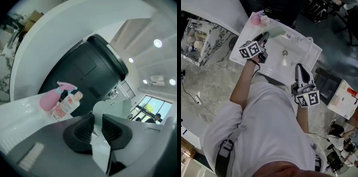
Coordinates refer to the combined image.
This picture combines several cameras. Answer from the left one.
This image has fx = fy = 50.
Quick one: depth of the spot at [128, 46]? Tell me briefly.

Close to 3.05 metres.

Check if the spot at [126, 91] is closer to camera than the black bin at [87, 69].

no

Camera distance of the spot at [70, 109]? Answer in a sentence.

It's roughly 0.20 metres from the lens.

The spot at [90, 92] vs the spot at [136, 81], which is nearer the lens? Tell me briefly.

Closer: the spot at [90, 92]

